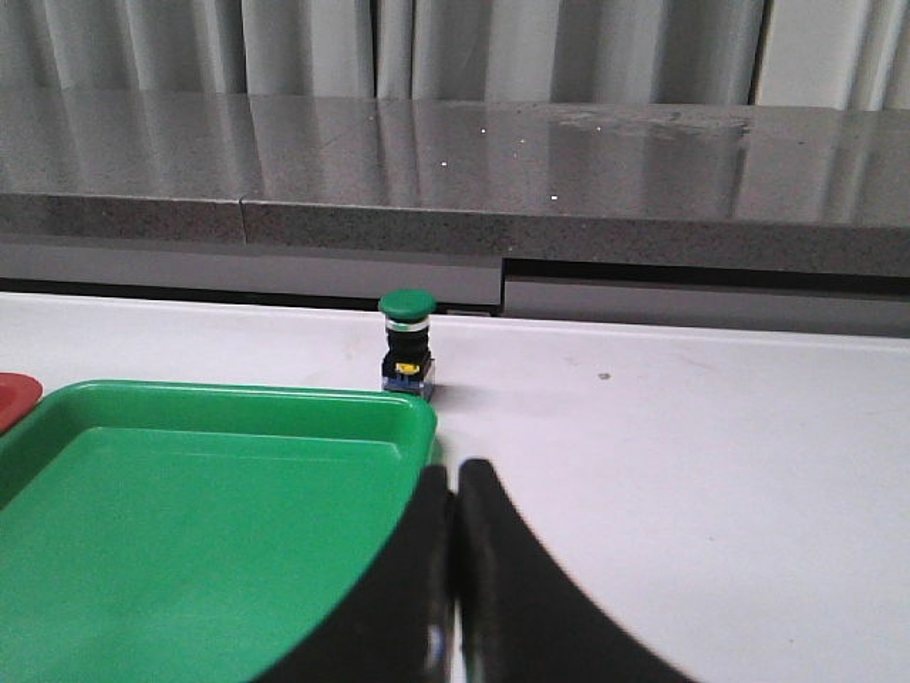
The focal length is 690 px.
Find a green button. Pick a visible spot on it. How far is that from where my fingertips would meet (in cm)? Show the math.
Where the fingertips would meet: at (464, 515), depth ≈ 11.7 cm
Green button: at (403, 305), depth ≈ 45.4 cm
Ahead = object depth - fingertip depth = 45.4 - 11.7 = 33.7 cm
Right of the fingertips ≈ -3.8 cm
Down from the fingertips ≈ -4.6 cm
Straight-line distance = sqrt(ahead^2 + right^2 + down^2) = sqrt(33.7^2 + (-3.8)^2 + (-4.6)^2) = 34.2 cm
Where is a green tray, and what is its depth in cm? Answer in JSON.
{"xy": [188, 525], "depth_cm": 37.5}
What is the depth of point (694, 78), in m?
1.10
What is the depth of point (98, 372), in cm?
52.8
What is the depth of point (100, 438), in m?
0.45
